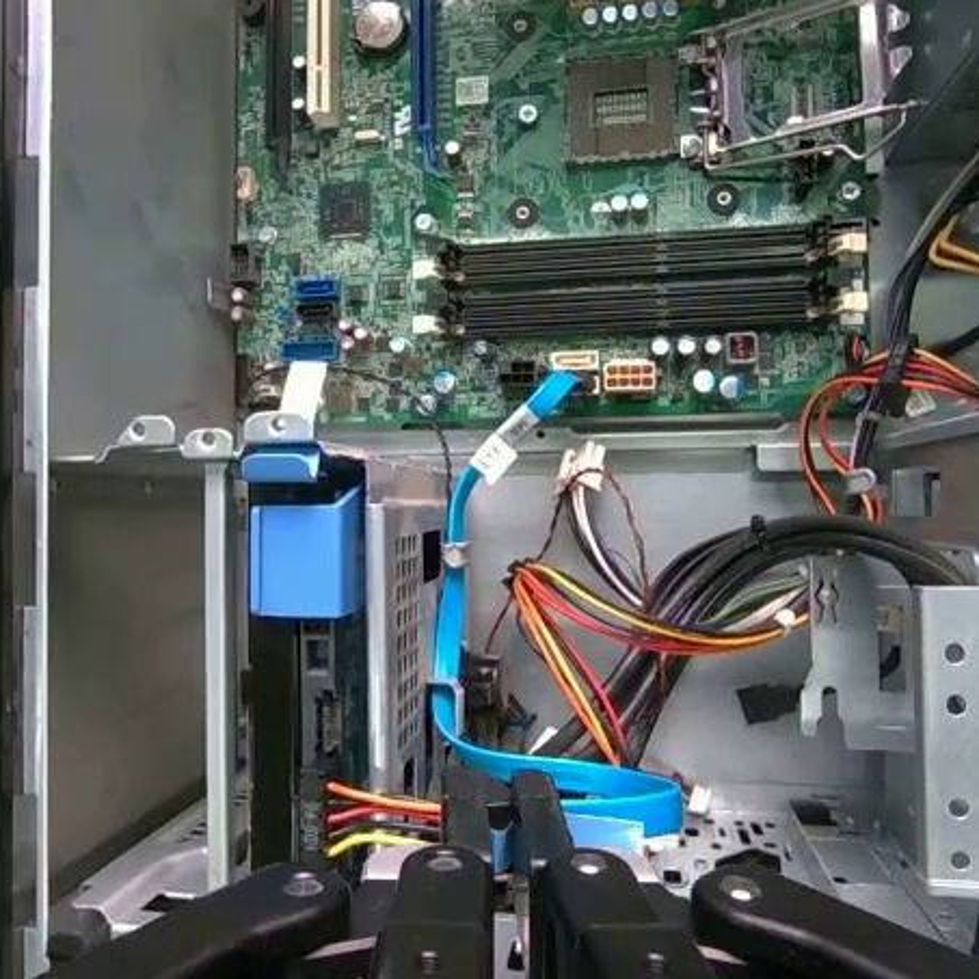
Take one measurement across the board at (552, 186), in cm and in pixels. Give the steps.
Real size ≈ 24.0 cm
Edge pixels: (238, 186), (854, 186)
Size in the image = 854 − 238 = 616 px
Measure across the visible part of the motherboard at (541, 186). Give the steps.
Real size ≈ 24.4 cm
Edge pixels: (238, 186), (865, 186)
Size in the image = 865 − 238 = 627 px
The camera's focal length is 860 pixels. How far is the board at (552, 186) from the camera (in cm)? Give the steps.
Depth = focal length × real size / size in the image = 860 × 24.0 / 616 = 33.5 cm
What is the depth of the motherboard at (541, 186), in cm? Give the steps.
Depth = focal length × real size / size in the image = 860 × 24.4 / 627 = 33.5 cm
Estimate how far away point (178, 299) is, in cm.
32.1
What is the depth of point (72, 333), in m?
0.258
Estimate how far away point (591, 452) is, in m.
0.328
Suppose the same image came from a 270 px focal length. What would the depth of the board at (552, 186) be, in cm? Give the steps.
Depth = focal length × real size / size in the image = 270 × 24.0 / 616 = 10.5 cm
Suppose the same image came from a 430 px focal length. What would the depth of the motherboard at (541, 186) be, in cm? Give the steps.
Depth = focal length × real size / size in the image = 430 × 24.4 / 627 = 16.7 cm
